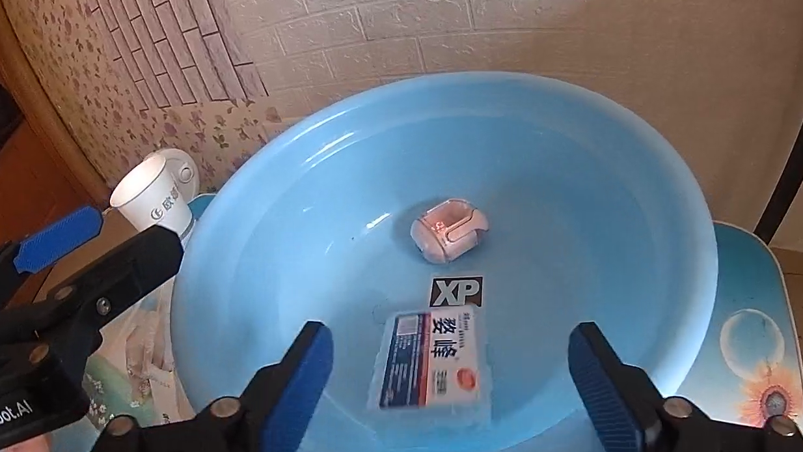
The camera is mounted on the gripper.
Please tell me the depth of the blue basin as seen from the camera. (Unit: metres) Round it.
around 0.14 m

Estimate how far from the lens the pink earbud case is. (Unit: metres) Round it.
around 0.25 m

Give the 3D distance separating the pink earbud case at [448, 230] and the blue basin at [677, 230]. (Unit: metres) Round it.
around 0.14 m

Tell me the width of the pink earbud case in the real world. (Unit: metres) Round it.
around 0.05 m

